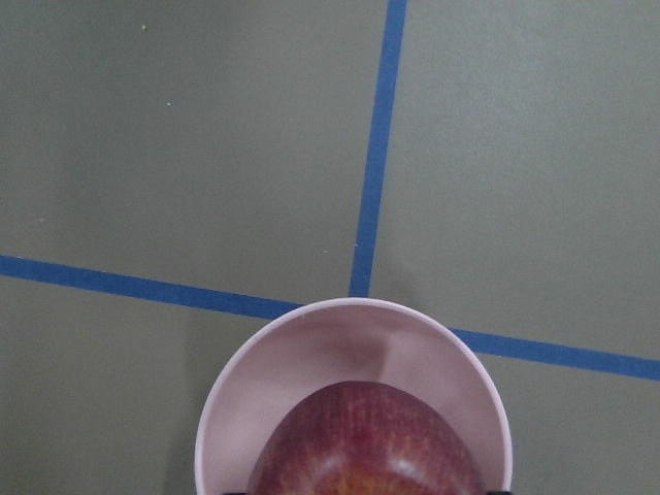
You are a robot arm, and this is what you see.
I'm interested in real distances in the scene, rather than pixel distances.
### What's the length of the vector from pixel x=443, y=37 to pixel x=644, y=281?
0.164m

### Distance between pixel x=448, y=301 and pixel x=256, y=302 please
0.097m

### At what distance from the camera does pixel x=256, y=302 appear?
0.240m

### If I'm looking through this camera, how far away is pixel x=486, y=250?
0.245m

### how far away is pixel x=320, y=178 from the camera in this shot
0.246m

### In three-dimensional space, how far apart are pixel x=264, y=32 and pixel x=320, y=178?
0.083m

